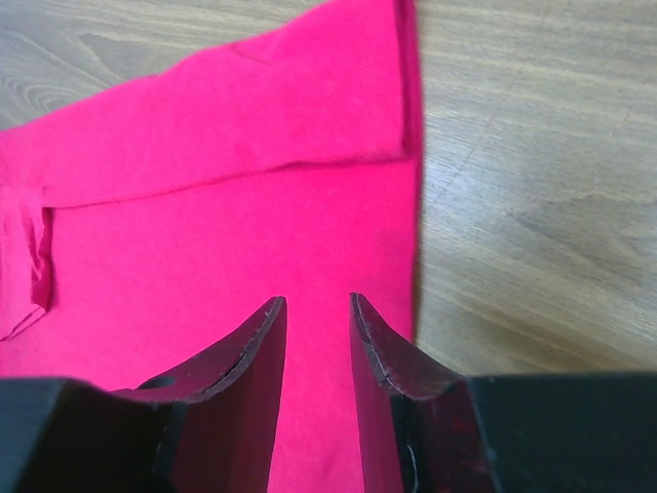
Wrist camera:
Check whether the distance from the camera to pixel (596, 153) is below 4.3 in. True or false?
false
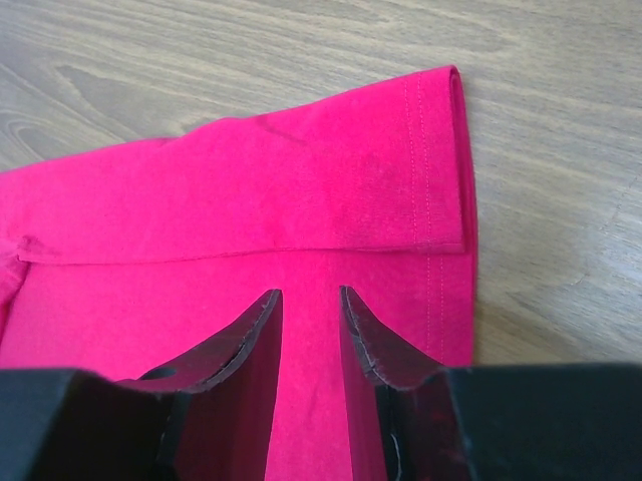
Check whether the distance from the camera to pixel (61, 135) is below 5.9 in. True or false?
false
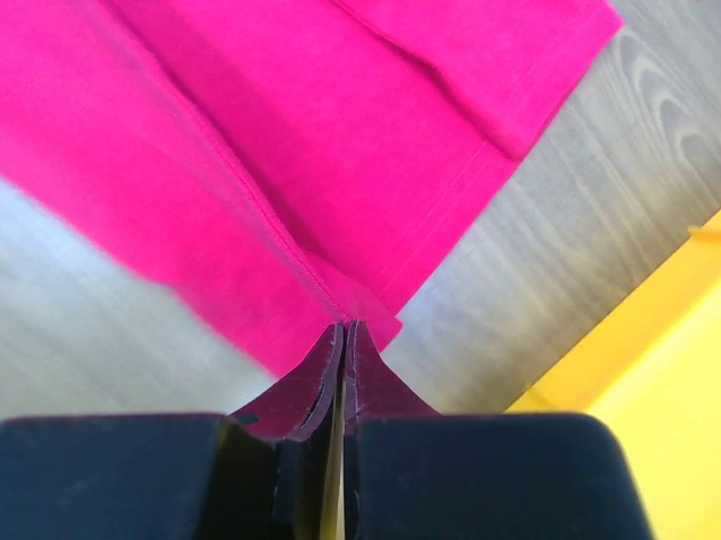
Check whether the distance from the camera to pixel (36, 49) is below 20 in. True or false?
true
